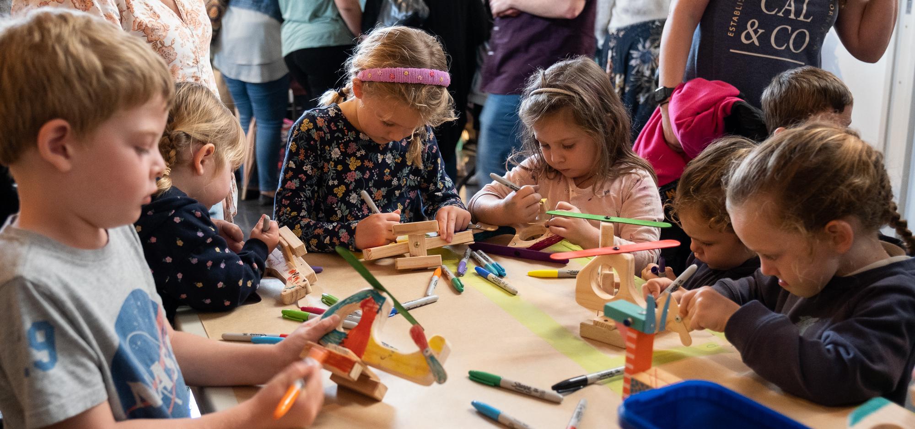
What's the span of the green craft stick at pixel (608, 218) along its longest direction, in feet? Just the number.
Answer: 0.7
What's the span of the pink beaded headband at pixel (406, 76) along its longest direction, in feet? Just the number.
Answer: 0.6
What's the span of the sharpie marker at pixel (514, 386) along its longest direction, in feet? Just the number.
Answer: 0.4
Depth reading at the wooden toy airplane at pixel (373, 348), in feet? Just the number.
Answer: 3.8
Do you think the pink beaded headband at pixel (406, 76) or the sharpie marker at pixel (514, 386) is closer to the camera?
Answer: sharpie marker
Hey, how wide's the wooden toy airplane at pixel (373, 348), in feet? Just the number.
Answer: 0.5
